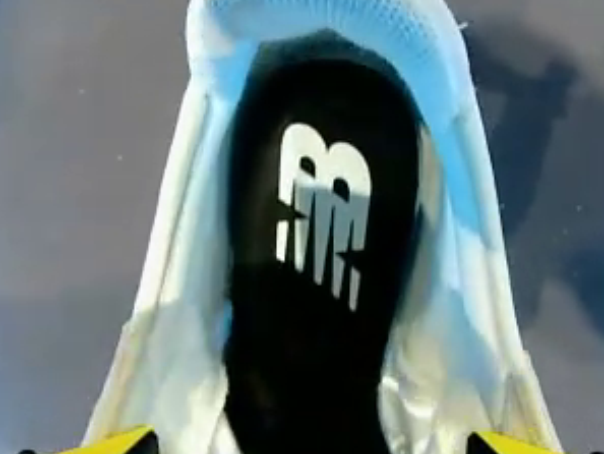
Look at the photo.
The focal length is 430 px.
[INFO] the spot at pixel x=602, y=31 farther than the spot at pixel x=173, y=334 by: 45 mm
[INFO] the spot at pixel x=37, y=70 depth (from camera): 180 mm
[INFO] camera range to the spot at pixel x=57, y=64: 179 mm
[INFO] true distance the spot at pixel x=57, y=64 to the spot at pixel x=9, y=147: 52 mm
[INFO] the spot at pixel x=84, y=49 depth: 176 mm
